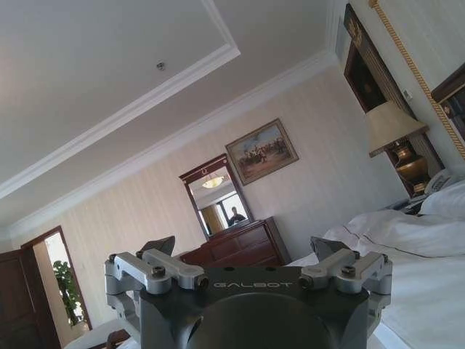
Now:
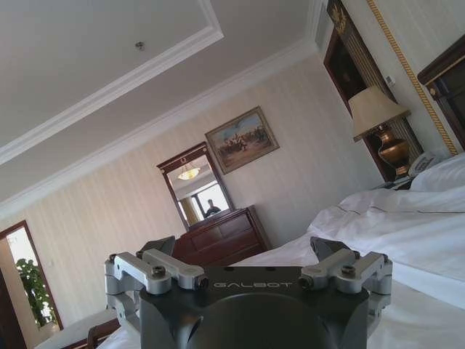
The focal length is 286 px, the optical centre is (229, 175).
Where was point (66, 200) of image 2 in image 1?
[96, 208]
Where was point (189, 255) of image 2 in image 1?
[207, 265]
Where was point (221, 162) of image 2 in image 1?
[241, 173]
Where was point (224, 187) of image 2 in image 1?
[243, 198]
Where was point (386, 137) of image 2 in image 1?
[403, 153]
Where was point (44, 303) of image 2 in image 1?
[77, 303]
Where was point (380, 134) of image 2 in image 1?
[397, 150]
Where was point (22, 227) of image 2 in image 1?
[58, 232]
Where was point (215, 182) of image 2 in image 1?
[235, 192]
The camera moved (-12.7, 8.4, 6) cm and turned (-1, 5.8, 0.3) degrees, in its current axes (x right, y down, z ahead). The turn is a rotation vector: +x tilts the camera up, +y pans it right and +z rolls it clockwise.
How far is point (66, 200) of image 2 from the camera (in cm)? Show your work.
Same point in image 1: (96, 208)
Lens distortion: small
Corrected for the turn = (96, 208) rotated by (1, -5.8, -0.3) degrees = (59, 205)
Shift in x = 59 − 66 = -7 px, too small to triangulate
Depth by eye ≈ 415.2 cm
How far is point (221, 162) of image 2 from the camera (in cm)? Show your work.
Same point in image 1: (241, 173)
Lens distortion: small
Corrected for the turn = (241, 173) rotated by (1, -5.8, -0.3) degrees = (212, 168)
Shift in x = 212 − 221 = -9 px, too small to triangulate
Depth by eye ≈ 371.6 cm
